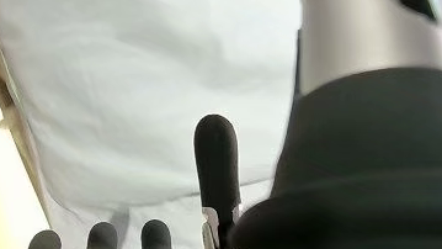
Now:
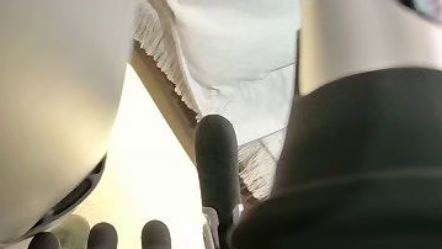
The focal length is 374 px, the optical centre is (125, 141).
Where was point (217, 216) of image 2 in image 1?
on the gripper
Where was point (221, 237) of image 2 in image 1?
on the gripper
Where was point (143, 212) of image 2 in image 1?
out of view
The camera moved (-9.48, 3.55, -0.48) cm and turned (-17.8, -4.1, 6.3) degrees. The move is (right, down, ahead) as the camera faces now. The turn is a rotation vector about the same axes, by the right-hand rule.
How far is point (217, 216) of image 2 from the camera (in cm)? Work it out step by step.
Match in image 1: it moves with the camera, so can't triangulate
Depth ≈ 13.0 cm
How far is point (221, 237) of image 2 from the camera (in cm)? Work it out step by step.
Match in image 1: it moves with the camera, so can't triangulate
Depth ≈ 12.8 cm
